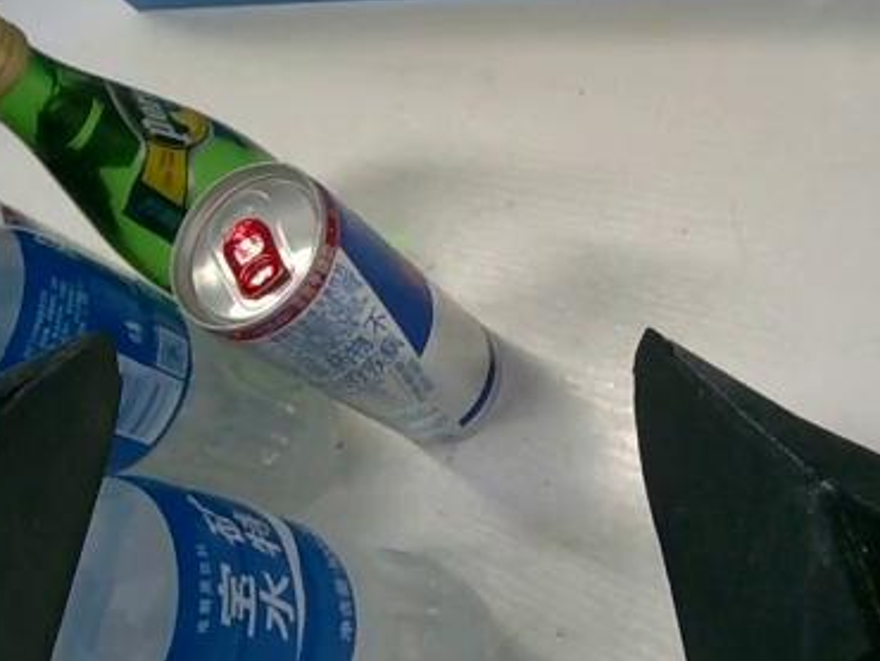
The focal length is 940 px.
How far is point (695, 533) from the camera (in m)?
0.11
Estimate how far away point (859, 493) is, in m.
0.08
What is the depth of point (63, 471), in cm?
12.6
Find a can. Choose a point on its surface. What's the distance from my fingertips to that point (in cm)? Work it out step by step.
Where the fingertips would meet: pixel (370, 358), depth ≈ 14.9 cm
Can: pixel (281, 272), depth ≈ 25.1 cm
Ahead = object depth - fingertip depth = 25.1 - 14.9 = 10.2 cm
Right of the fingertips ≈ -2.7 cm
Down from the fingertips ≈ -1.0 cm
Straight-line distance = √(ahead² + right² + down²) = √(10.2² + (-2.7)² + (-1.0)²) = 10.6 cm
